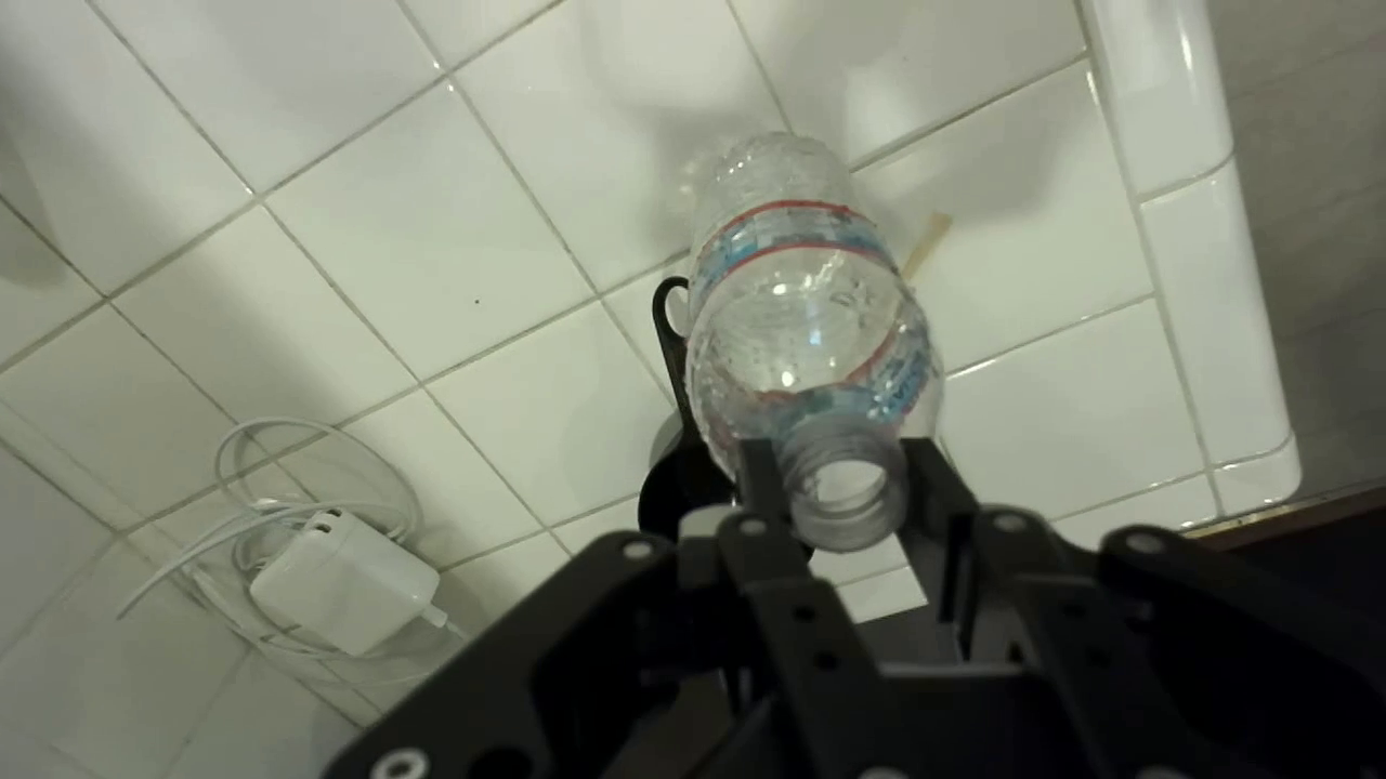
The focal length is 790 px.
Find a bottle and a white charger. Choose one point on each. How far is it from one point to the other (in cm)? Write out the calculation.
Bottle: pixel (810, 353), depth: about 18.6 cm
White charger: pixel (343, 582), depth: about 44.9 cm
Offset across the image: about 25.5 cm
Depth offset = 44.9 - 18.6 = 26.3 cm
Distance = sqrt(offset across the image^2 + depth offset^2) = sqrt(25.5^2 + 26.3^2) = 36.6 cm
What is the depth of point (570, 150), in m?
0.335
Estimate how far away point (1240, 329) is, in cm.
35.9
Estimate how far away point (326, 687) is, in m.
0.561
